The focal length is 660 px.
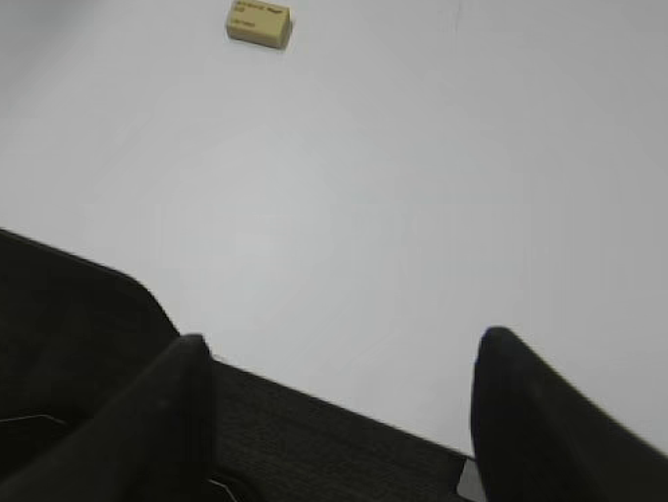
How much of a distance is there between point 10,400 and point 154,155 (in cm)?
75.5

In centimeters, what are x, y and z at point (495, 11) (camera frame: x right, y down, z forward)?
(9.3, -13.7, 37.5)

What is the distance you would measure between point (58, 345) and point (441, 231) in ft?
2.64

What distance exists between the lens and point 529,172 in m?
0.34

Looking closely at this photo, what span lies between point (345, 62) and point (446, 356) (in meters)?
0.17

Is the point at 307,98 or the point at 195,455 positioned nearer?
the point at 195,455

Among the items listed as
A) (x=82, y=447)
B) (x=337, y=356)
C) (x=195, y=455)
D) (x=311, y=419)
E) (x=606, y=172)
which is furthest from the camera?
(x=311, y=419)

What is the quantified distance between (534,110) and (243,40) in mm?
166

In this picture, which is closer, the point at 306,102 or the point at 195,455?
the point at 195,455

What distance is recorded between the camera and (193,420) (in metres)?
0.10

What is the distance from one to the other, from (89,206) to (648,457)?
1.023 feet

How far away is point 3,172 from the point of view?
13.68 inches

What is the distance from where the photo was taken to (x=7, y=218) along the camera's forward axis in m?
0.34

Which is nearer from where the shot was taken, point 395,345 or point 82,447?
point 82,447

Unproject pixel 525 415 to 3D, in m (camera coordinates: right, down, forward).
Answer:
(0.027, 0.023, 0.092)

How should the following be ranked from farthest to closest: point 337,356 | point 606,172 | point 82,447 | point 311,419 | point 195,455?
1. point 311,419
2. point 606,172
3. point 337,356
4. point 195,455
5. point 82,447

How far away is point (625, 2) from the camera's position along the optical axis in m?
0.38

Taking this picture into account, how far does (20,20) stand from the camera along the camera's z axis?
1.243 ft

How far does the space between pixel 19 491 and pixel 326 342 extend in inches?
9.53

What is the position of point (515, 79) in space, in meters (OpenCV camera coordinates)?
(0.100, -0.094, 0.359)

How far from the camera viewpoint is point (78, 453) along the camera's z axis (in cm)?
8.2

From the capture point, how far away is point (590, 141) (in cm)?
34.6

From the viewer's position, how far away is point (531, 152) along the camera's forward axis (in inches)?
13.56
